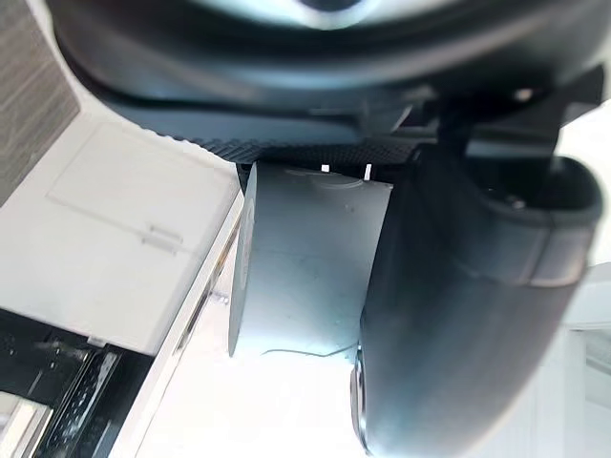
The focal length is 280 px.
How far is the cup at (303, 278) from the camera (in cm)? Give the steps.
Real span ≈ 5.7 cm
Endpoints: (291, 352), (321, 172)
Span in the image = √((321 - 291)² + (352 - 172)²) = 182 px
Depth = focal length · real span / span in the image = 280 · 5.7 / 182 = 8.8 cm
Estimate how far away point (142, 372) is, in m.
1.044
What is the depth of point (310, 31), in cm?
3.9
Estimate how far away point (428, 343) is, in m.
0.054
